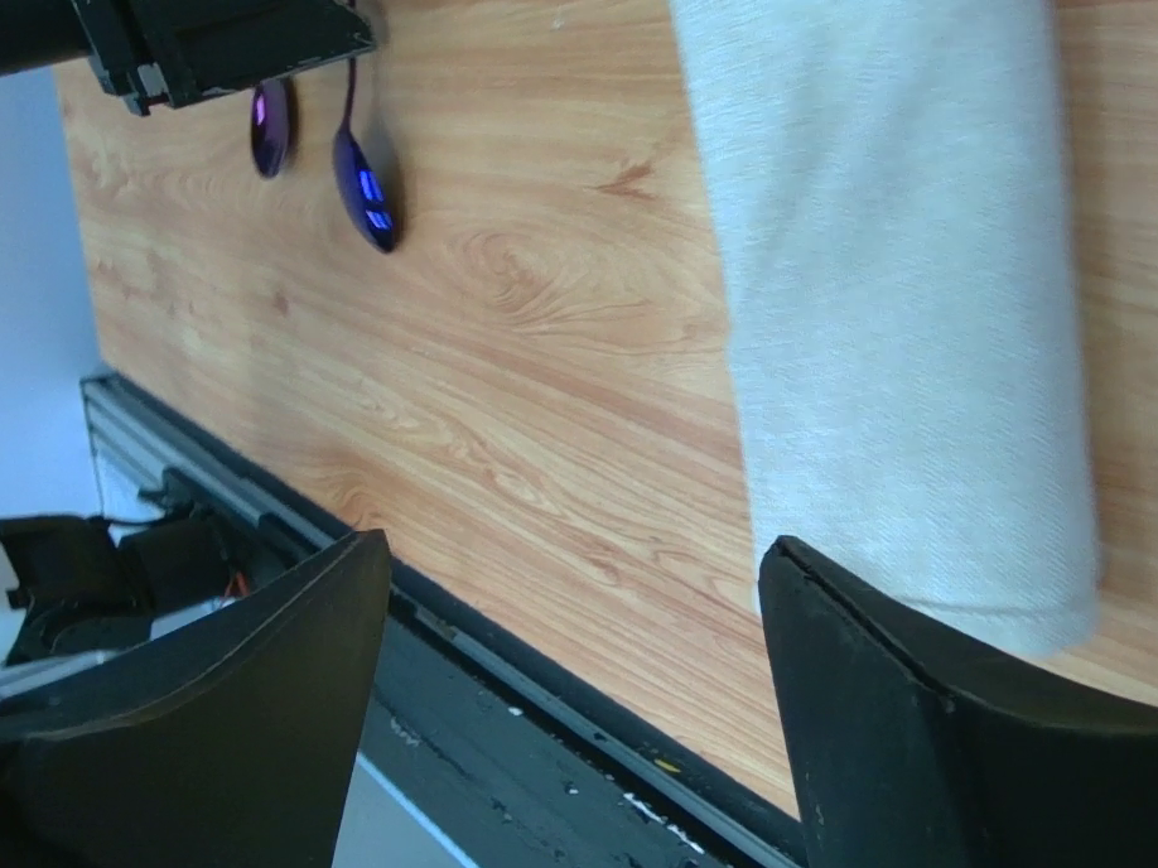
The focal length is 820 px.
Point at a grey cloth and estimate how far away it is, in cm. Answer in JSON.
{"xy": [871, 102], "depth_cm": 18.3}
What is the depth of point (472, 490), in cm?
37.0
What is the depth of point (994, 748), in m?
0.065
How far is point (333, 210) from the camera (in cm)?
39.5
